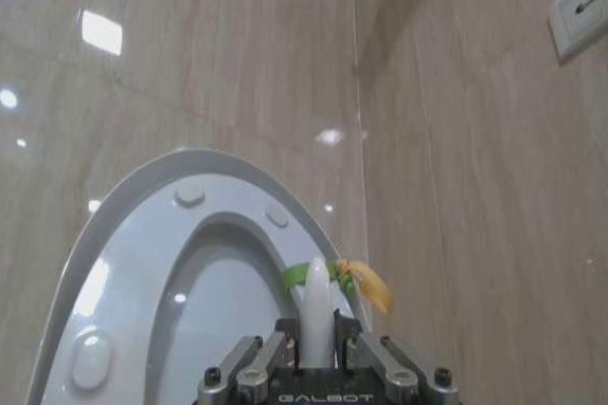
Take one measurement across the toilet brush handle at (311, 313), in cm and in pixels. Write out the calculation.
Physical size ≈ 1.9 cm
Edge pixels: (299, 313), (333, 313)
Size in the image = 333 - 299 = 34 px
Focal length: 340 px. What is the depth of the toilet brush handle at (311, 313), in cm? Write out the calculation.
Distance = focal length · physical size / size in the image = 340 · 1.9 / 34 = 19.0 cm
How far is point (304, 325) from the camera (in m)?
0.189
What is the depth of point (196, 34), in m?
0.928
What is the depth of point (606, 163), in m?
0.521
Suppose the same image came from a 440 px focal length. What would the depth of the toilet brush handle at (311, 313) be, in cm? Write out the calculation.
Distance = focal length · physical size / size in the image = 440 · 1.9 / 34 = 24.6 cm
